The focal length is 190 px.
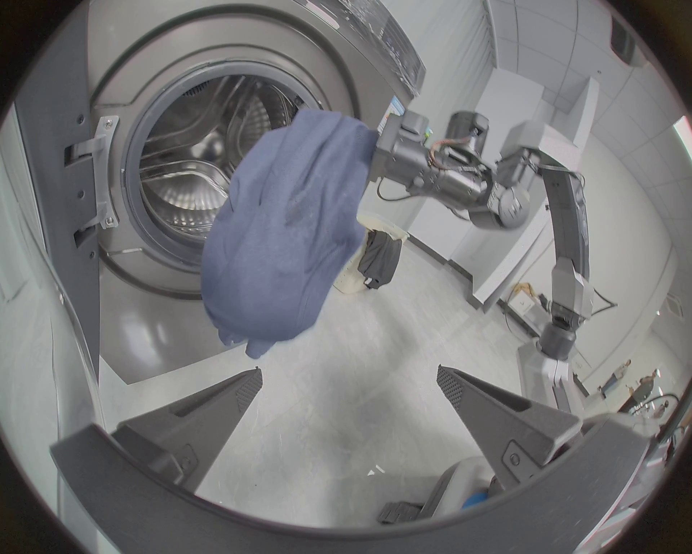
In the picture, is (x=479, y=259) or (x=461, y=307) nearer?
(x=461, y=307)

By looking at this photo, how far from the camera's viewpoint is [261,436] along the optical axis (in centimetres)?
32.9

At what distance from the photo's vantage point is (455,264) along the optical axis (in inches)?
98.05

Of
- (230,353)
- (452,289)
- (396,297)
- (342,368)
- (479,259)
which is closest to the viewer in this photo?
(230,353)

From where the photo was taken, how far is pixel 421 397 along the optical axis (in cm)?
60.4

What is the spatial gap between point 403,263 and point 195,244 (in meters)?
1.627

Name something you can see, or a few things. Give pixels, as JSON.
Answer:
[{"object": "garment", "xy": [285, 224]}]

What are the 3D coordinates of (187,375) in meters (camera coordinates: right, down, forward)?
(-0.404, 0.251, 0.350)

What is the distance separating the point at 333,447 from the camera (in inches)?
14.67

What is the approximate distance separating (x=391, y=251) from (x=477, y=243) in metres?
2.204

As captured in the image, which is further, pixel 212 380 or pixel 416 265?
pixel 416 265

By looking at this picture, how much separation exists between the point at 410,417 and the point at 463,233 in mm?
2374

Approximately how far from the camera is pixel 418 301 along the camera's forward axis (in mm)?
1221

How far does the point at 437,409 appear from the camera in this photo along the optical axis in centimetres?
57.9

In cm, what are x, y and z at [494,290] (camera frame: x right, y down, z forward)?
(143.5, 13.2, 151.6)

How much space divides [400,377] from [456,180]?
694 millimetres

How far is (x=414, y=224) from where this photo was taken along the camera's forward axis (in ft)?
8.219

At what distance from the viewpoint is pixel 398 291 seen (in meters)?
1.203
